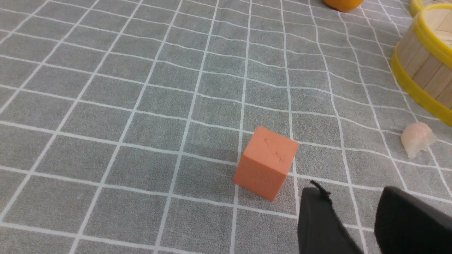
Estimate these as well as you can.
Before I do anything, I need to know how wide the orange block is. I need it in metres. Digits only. 0.034
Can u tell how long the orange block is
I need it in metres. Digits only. 0.048
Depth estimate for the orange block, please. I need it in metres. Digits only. 0.222
